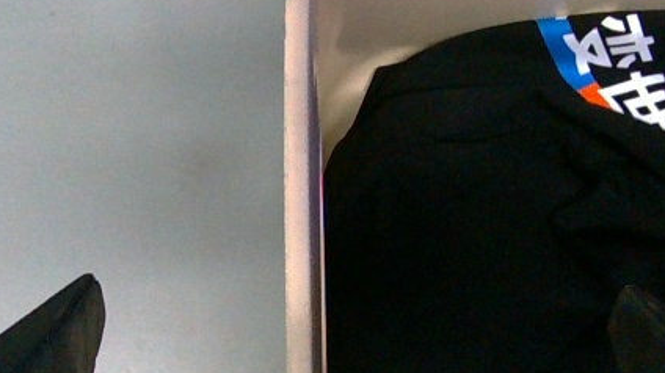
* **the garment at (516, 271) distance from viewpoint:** 0.256 meters
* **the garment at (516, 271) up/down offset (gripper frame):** down 0.092 meters
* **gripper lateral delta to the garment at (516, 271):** right 0.080 meters
